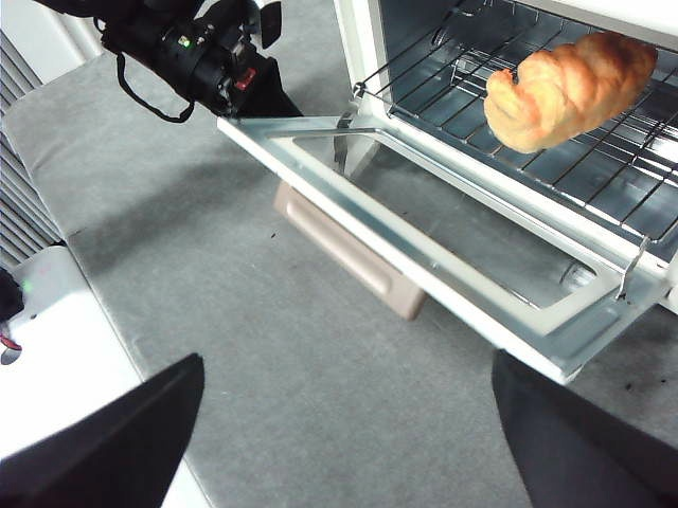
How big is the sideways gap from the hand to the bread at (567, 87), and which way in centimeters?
Right by 13.5 centimetres.

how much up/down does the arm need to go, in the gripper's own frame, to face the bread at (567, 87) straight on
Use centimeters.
Up by 6.0 centimetres.

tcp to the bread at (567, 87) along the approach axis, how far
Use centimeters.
20.9 centimetres.

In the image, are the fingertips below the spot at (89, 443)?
No.

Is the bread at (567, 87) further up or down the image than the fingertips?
Up.

